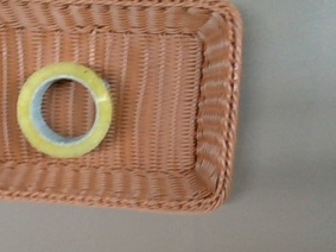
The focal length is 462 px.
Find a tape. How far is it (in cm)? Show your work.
Position in the image: (29, 111)
Edges: (17, 110), (113, 110)
Size in pixels = 113 - 17 = 96 px
Actual size ≈ 11.5 cm
Distance from the camera = focal length × actual size / size in pixels = 462 × 11.5 / 96 = 55.3 cm
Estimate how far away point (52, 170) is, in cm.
60.0
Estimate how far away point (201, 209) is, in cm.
54.2
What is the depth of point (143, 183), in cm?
57.6
